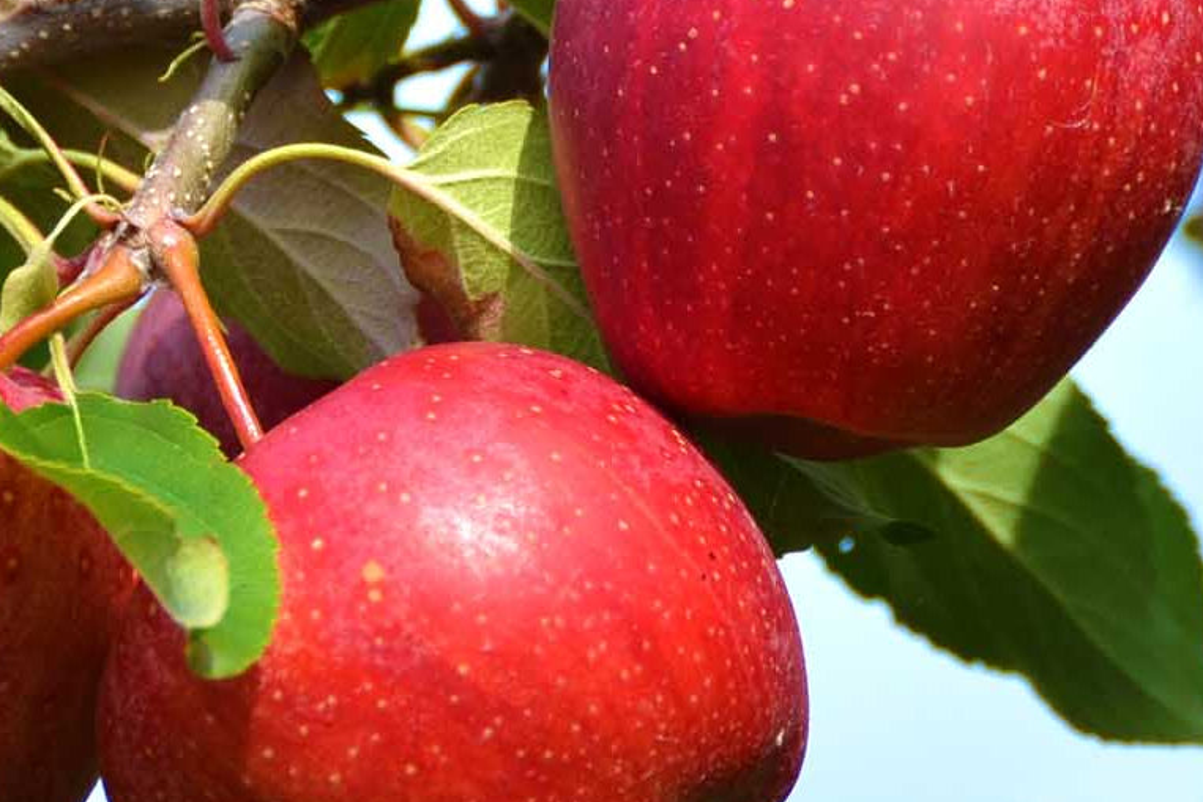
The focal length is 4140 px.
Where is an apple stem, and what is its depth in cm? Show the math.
Position in the image: (205, 326)
Endpoints: (163, 222), (251, 446)
Size in pixels = √((251 - 163)² + (446 - 222)²) = 241 px
True size ≈ 2.7 cm
Depth = focal length · true size / size in pixels = 4140 · 2.7 / 241 = 46.4 cm
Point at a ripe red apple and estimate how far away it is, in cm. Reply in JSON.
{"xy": [473, 700], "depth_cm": 42.2}
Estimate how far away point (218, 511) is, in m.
0.419
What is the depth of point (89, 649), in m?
0.458
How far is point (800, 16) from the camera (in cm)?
44.0
